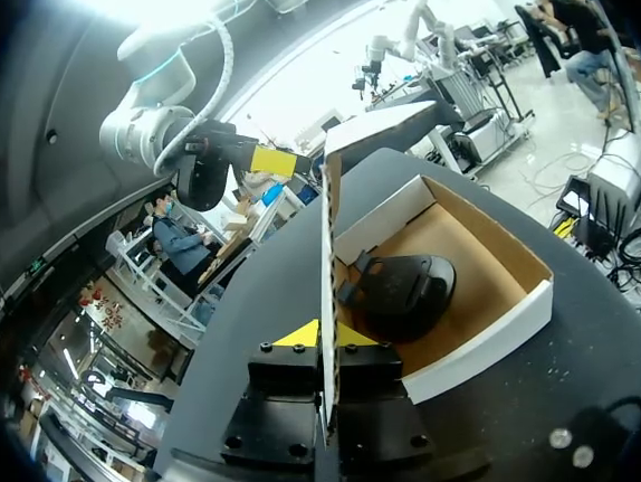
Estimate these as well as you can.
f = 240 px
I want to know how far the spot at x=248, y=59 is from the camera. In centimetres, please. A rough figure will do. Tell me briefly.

Roughly 335 cm from the viewpoint.

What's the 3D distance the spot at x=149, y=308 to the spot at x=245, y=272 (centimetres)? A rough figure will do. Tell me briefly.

Roughly 281 cm.

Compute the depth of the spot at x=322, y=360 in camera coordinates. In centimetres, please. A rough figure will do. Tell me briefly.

Approximately 8 cm.

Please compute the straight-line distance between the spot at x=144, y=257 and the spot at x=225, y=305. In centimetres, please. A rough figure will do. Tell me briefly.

~272 cm

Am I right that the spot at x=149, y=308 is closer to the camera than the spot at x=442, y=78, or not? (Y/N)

N

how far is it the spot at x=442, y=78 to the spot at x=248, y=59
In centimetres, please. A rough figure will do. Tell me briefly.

Approximately 379 cm.

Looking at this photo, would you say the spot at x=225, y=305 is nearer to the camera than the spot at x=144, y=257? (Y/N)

Y

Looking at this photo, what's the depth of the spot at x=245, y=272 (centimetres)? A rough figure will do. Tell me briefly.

About 74 cm.

